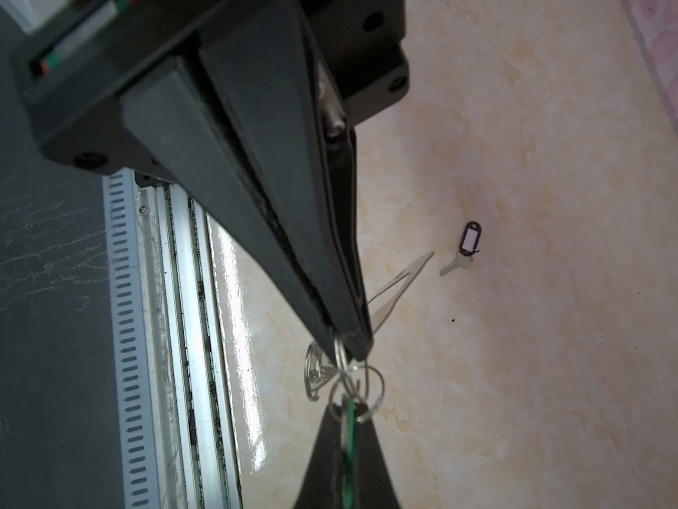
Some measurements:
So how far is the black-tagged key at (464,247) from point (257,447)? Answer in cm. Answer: 35.7cm
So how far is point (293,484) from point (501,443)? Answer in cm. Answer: 26.1cm
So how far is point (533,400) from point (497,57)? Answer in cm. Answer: 46.9cm
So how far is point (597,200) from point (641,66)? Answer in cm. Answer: 23.3cm
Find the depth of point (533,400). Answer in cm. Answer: 36.8cm
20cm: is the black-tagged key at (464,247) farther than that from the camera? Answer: yes
